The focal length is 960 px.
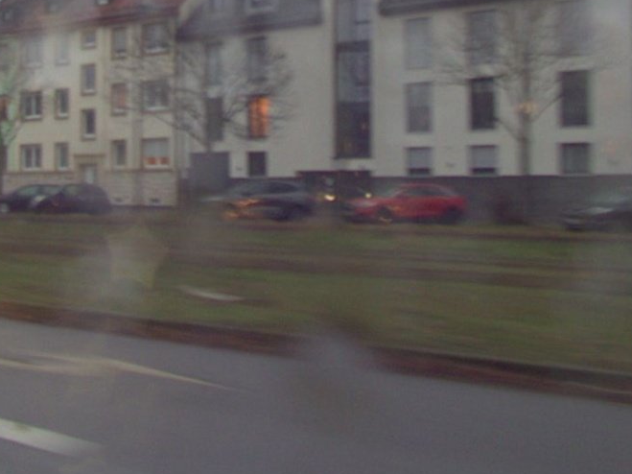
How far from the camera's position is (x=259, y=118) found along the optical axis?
157 feet

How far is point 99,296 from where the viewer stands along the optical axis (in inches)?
370

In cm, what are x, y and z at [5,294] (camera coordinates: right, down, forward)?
(-331, 61, 991)

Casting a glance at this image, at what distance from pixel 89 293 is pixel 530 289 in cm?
470

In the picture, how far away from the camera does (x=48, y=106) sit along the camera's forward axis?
5526cm

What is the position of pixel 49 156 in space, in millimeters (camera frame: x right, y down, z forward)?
(-15898, -4592, 55362)

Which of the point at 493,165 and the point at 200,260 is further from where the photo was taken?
the point at 493,165

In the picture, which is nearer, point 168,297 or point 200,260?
point 168,297

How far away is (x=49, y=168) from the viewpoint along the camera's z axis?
182ft

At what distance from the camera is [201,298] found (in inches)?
373

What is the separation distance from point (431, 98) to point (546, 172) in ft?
19.4

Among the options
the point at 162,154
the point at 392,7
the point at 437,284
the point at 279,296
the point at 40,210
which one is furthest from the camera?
the point at 162,154

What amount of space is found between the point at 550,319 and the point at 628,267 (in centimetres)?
626

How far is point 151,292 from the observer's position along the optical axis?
10033 millimetres

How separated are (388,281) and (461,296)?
144cm

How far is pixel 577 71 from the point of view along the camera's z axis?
1571 inches

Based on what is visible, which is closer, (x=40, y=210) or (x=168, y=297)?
(x=168, y=297)

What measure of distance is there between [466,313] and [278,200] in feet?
89.8

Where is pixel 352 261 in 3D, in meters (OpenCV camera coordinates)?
(0.53, 0.36, 15.27)

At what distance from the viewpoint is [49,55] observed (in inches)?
2169

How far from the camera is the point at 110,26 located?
52399mm

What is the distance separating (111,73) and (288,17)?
12.0 meters

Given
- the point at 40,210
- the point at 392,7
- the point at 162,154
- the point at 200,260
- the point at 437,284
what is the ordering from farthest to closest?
the point at 162,154 → the point at 392,7 → the point at 40,210 → the point at 200,260 → the point at 437,284
